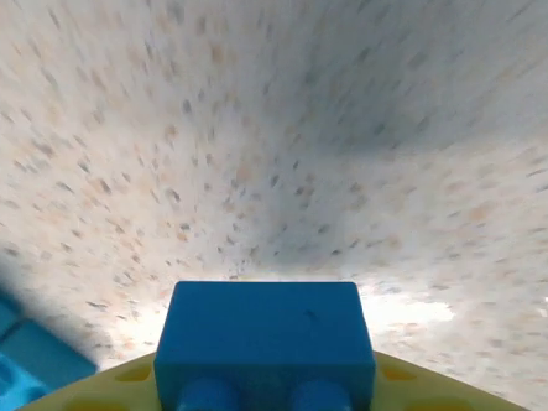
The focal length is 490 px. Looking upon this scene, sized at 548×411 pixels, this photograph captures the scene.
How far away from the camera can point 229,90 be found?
0.133 meters

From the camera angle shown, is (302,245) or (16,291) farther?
(16,291)

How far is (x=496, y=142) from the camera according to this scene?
0.128 meters

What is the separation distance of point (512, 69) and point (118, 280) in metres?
0.131

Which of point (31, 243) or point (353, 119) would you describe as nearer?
point (353, 119)

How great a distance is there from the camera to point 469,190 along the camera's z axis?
0.437ft

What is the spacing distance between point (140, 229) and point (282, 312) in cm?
8.2

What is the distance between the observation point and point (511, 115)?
0.411 feet

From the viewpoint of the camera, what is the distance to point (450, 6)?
11.8cm

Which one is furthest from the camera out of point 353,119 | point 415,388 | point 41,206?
point 41,206

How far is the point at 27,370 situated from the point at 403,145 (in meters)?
0.136

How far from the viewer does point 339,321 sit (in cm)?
8.1

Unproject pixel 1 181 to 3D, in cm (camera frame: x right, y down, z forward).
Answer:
(-8.8, -0.8, 15.2)

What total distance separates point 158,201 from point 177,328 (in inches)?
2.94

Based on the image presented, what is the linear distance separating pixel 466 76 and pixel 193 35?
0.236 ft

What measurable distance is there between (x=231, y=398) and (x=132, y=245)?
92 millimetres

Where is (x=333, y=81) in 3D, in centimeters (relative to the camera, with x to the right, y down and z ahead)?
(1.6, -3.3, 12.8)

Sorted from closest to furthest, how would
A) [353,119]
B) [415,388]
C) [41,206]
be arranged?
[415,388], [353,119], [41,206]

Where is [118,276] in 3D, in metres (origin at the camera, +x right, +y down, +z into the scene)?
(-0.051, 0.023, 0.158)

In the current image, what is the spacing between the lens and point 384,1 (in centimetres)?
12.0

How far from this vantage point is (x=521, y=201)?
132 mm

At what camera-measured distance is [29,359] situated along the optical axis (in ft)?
0.517

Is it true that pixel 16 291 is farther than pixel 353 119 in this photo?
Yes
